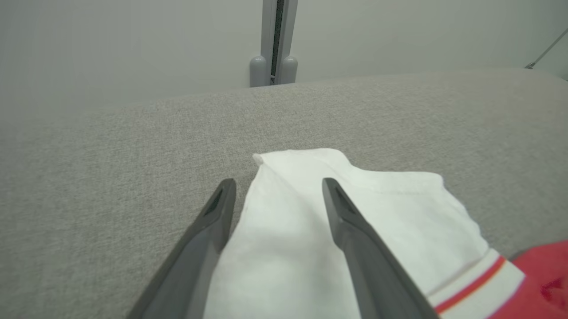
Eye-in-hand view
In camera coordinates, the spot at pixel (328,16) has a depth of 0.47 m.
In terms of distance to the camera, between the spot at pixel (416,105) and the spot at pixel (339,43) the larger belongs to the spot at pixel (339,43).
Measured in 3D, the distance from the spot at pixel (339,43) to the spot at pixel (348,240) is 0.57 m.
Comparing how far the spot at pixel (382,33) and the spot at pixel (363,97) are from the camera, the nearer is the spot at pixel (363,97).
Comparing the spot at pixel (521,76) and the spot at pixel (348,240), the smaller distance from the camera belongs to the spot at pixel (348,240).
